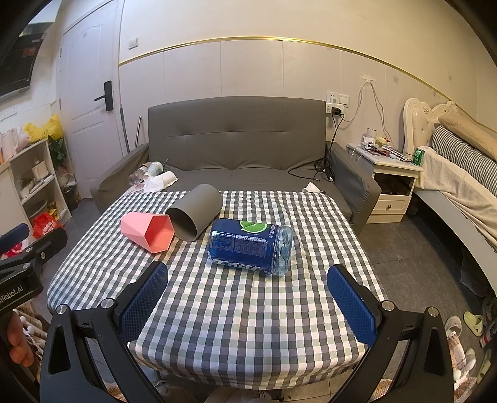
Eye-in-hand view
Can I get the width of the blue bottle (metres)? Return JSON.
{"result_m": 0.063}

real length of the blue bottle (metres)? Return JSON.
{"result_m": 0.107}

